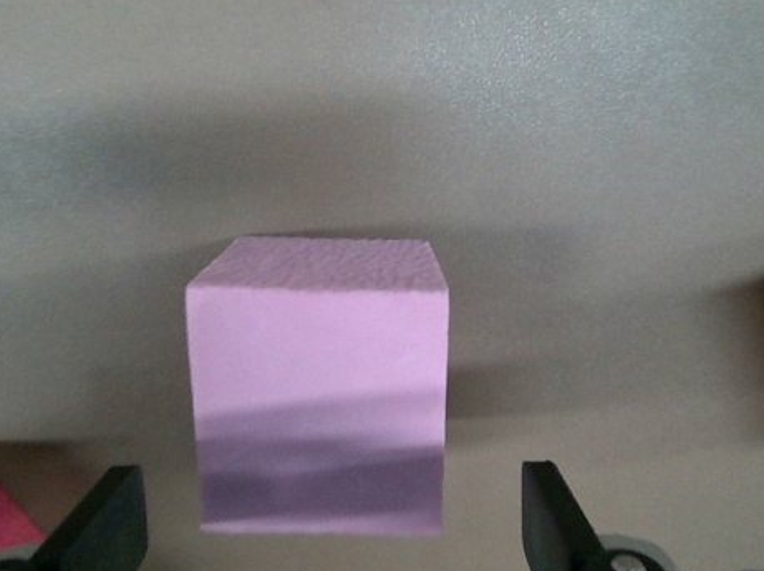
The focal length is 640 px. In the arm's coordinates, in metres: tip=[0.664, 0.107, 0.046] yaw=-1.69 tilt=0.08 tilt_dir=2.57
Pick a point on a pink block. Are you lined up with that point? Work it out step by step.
Pink block: pixel (319, 399)
Where the gripper would land: (334, 470)
Error right in the image ≈ -0.002 m
Error up in the image ≈ 0.025 m
Image right, in the arm's axes = (cos(yaw), sin(yaw)) = (cos(-1.69), sin(-1.69)) = (-0.119, -0.993)
Image up, in the arm's axes = (-sin(yaw), cos(yaw)) = (0.993, -0.119)
Move = error right * image right + error up * image up = -0.002 * (-0.119, -0.993) + 0.025 * (0.993, -0.119) = (0.025, -0.001) m
Goal = tip + move = (0.664, 0.107) + (0.025, -0.001) = (0.689, 0.106) m
Length of the move = sqrt(0.025^2 + (-0.001)^2) = 0.025 m
Lined up (within 0.02 m)? 0.025 >= 0.02, so no
